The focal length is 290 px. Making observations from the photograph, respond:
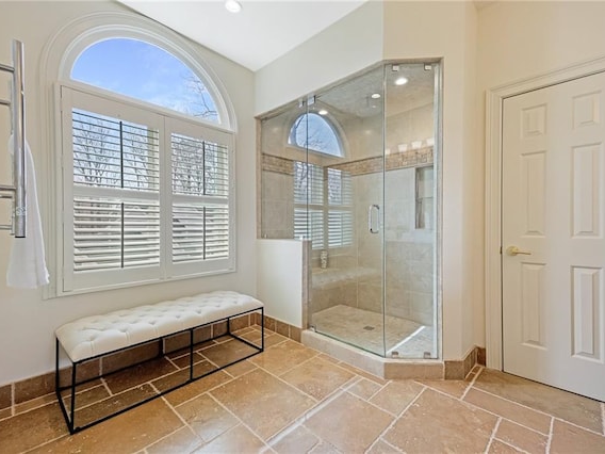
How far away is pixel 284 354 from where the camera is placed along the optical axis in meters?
2.43

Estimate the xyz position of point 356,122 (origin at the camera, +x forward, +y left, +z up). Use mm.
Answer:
(3228, -615, 1188)

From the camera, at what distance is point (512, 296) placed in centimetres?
208

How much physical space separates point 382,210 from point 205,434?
2416 millimetres

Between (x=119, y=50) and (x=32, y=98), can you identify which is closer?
(x=32, y=98)

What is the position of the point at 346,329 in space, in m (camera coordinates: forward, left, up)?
(2.67, -0.42, -0.96)

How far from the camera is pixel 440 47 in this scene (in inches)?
78.2

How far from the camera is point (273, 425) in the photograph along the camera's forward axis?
1589 mm

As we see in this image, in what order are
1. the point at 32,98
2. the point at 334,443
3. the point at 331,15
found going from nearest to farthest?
the point at 334,443, the point at 32,98, the point at 331,15

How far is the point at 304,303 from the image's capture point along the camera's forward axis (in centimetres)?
269

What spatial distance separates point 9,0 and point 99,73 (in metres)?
0.53

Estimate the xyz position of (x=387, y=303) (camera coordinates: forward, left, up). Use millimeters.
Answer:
(2918, -876, -782)

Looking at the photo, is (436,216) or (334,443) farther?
(436,216)

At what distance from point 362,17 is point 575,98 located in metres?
1.57

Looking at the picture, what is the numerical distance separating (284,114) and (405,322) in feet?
8.07

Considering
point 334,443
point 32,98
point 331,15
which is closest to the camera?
point 334,443

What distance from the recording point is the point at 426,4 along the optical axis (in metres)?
1.97

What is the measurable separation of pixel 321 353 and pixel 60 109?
8.54ft

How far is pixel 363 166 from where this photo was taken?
3.41 m

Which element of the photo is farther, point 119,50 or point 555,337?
point 119,50

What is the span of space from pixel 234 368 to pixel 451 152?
7.42 feet

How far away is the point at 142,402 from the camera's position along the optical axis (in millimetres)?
1817

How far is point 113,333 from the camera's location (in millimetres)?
1765
